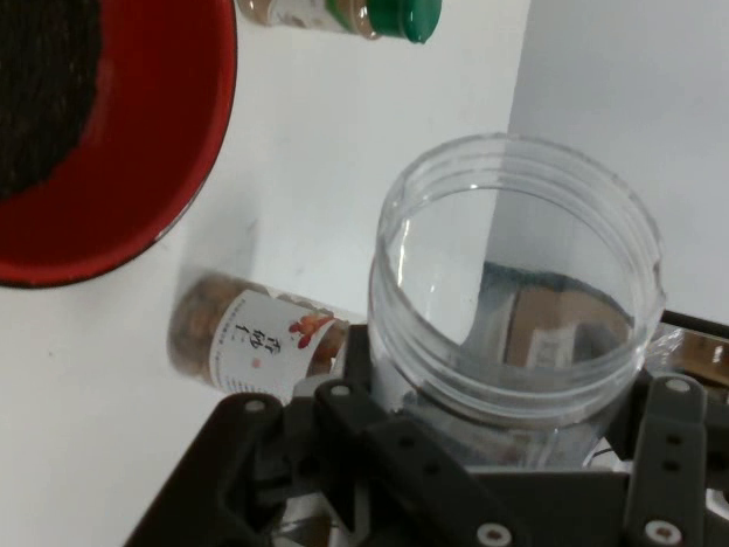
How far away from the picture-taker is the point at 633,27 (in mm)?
994

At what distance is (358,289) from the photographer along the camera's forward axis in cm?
57.7

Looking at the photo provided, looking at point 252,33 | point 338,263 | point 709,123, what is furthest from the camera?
point 709,123

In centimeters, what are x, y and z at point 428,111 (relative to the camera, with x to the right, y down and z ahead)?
(5.5, -14.1, 61.3)

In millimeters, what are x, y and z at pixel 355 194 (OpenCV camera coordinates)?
(-7, -60, 533)

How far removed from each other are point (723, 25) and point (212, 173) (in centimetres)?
83.5

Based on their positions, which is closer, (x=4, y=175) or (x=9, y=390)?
(x=4, y=175)

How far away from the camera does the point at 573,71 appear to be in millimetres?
1057

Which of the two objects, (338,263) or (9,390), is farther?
(338,263)

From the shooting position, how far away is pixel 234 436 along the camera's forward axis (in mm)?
129

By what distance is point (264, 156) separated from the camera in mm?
422

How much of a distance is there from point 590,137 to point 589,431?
1009 millimetres

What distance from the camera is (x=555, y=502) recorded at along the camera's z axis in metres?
0.111

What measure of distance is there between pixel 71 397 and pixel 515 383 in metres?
0.261

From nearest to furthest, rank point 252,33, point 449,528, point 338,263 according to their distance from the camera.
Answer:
point 449,528 < point 252,33 < point 338,263

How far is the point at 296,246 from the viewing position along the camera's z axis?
0.478 meters

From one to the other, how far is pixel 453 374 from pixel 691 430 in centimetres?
4.4

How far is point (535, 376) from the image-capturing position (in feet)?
0.466

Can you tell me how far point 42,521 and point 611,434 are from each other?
29.0cm

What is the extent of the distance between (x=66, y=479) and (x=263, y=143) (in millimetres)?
210

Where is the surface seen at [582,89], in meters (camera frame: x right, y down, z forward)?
(0.325, -0.276, 1.061)

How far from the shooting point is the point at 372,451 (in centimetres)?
11.5

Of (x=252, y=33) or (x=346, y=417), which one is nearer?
(x=346, y=417)
